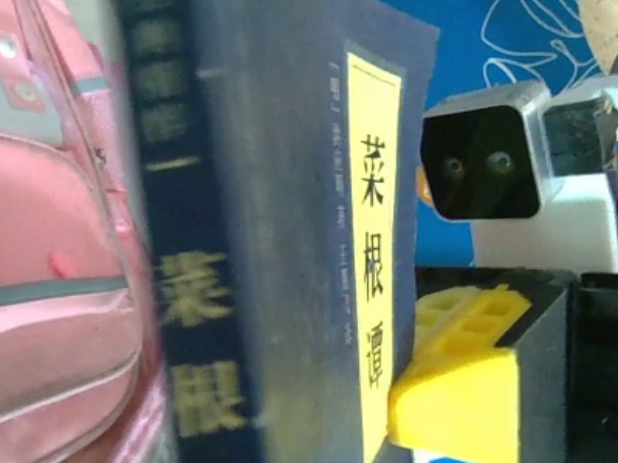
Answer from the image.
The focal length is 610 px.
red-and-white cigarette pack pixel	not in view
the book located at (234,219) z distance from camera	5 cm
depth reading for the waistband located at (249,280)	no waistband in view
deeper object, the spot at pixel (533,178) vs the spot at pixel (592,54)	the spot at pixel (592,54)
